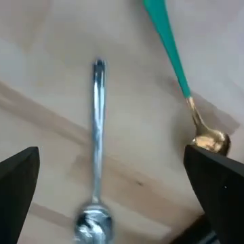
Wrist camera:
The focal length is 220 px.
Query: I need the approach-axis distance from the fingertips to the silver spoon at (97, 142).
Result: 82 millimetres
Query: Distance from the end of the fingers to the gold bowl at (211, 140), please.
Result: 121 millimetres
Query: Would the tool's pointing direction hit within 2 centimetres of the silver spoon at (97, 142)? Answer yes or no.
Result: No
